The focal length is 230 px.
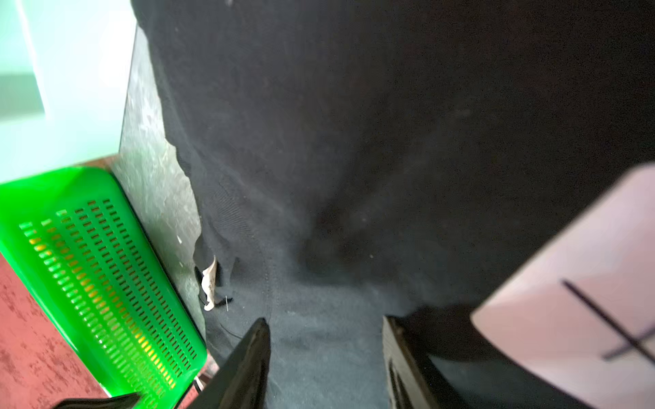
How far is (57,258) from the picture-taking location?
223 mm

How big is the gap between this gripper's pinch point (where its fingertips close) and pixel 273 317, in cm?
5.8

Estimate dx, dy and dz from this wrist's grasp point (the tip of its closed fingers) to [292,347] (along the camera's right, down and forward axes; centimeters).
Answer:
(-2.0, 3.5, 4.8)

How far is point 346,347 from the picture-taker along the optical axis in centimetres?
11.4

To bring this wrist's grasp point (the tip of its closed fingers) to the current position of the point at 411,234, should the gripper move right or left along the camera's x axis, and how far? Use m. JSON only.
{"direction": "right", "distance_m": 0.028}

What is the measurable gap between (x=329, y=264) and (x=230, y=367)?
0.155ft

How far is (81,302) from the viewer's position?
0.770ft

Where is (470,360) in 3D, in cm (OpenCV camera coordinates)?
(5.0, 5.0, 7.7)

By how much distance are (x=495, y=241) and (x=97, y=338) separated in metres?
0.36

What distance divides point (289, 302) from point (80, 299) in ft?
0.85

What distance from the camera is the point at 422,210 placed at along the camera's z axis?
69 mm

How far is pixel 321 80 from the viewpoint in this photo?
0.226 ft

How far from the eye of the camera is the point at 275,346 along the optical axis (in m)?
0.15

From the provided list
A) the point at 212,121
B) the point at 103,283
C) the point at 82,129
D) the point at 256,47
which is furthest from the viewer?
the point at 103,283

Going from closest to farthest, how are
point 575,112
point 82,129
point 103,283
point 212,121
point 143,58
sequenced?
point 575,112, point 212,121, point 143,58, point 82,129, point 103,283

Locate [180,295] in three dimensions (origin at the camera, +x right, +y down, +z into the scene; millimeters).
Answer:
(-202, 125, 323)

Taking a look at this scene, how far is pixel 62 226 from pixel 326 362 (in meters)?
0.29

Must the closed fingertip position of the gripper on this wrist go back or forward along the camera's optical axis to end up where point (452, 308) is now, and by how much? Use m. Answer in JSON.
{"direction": "back", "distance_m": 0.020}

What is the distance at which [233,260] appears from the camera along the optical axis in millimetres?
143

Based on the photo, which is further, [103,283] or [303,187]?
[103,283]

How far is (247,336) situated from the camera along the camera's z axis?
0.266 feet

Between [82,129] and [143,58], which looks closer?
[143,58]

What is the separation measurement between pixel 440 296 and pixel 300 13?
91 mm

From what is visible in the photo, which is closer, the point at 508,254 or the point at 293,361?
the point at 508,254

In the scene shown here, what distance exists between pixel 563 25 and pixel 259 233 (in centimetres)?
11.6

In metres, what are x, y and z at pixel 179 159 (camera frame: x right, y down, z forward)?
(-0.096, -0.026, 0.154)

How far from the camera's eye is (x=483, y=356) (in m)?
0.07
